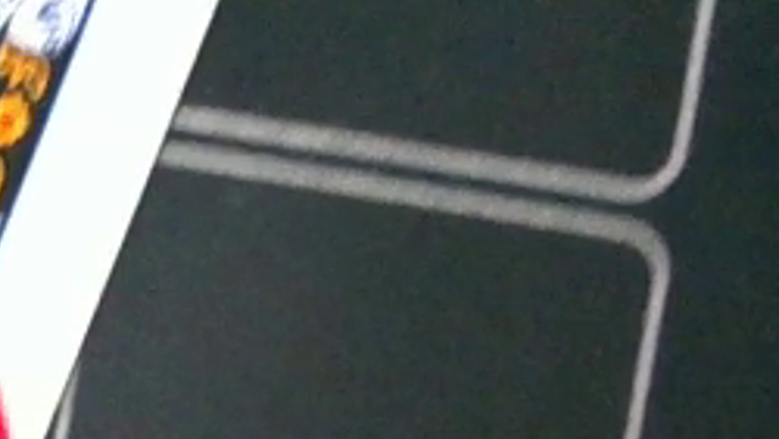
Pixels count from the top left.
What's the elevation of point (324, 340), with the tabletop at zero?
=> Roughly 0.0 cm.
